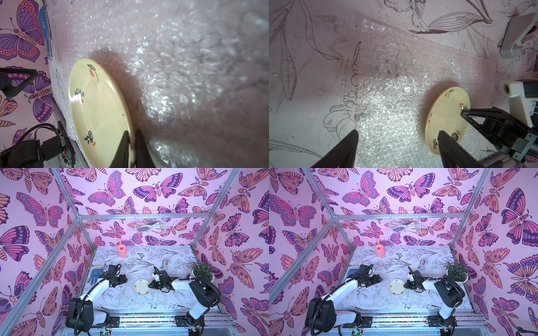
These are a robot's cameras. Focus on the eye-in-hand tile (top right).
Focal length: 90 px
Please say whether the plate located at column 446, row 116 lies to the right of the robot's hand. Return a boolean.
true
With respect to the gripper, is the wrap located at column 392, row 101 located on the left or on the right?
left
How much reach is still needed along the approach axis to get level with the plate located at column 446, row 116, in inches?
4.3in
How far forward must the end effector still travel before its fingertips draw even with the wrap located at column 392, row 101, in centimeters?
7.5cm
